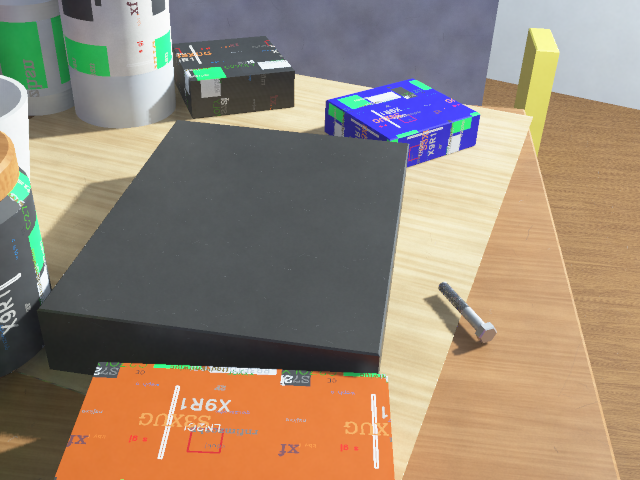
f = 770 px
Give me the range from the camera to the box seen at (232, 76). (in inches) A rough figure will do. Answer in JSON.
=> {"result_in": 23}
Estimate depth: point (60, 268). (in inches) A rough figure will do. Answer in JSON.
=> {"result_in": 17}
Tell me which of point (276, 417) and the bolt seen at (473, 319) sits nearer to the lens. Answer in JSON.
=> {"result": "point (276, 417)"}
